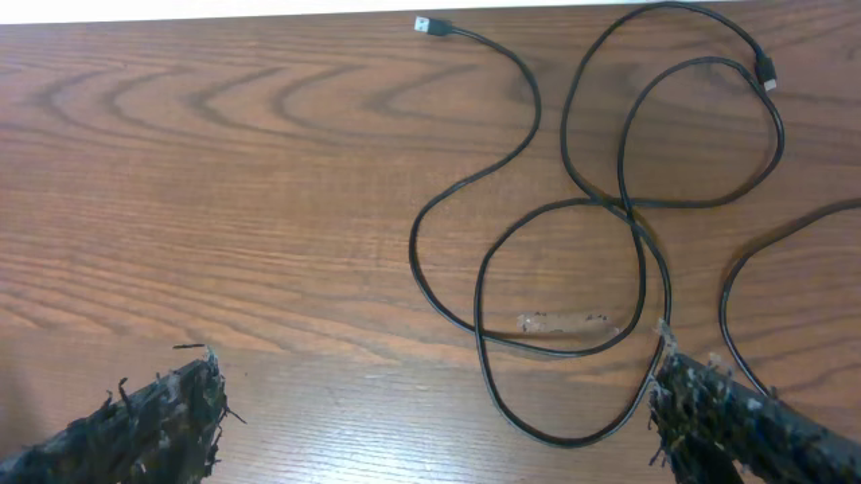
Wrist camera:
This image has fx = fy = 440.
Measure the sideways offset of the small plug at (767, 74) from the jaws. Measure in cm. Right: 29.2cm
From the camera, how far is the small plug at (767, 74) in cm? Approximately 37.3cm
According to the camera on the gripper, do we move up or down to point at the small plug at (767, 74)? Up
